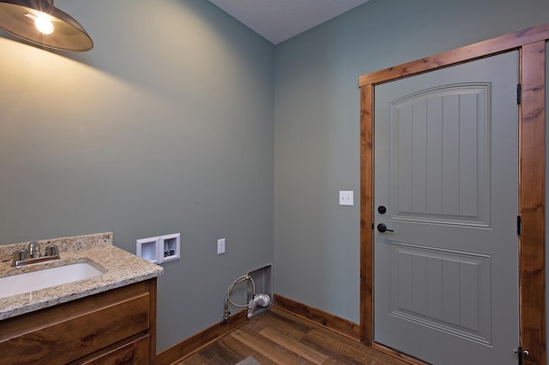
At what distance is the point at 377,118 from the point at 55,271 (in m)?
2.20

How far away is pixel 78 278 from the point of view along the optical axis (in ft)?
3.98

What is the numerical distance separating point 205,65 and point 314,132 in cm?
109

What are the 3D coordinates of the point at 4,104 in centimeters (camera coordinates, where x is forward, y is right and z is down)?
(118, -127, -37)

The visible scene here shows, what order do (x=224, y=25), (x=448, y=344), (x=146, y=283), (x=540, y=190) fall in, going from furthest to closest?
(x=224, y=25)
(x=448, y=344)
(x=540, y=190)
(x=146, y=283)

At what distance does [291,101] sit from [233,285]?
1821 mm

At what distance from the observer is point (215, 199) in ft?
6.88

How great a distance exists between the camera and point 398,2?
192cm

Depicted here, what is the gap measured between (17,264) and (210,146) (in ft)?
4.29

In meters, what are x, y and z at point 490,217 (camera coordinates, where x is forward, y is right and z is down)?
(1.59, 1.33, 0.22)

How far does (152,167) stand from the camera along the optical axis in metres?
1.70

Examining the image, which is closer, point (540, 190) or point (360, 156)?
point (540, 190)

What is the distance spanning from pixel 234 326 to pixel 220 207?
1049 millimetres

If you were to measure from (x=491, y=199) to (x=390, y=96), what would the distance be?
3.14ft

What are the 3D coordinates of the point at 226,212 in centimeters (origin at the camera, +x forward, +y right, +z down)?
(219, -42, 26)

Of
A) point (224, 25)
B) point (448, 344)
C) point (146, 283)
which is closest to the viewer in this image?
point (146, 283)

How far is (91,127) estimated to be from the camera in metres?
1.44

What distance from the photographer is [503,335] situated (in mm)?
1537

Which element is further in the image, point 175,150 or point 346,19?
point 346,19

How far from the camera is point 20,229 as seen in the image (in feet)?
3.99

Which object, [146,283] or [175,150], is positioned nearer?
[146,283]

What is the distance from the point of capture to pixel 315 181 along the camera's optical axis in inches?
93.4

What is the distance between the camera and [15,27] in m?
1.12
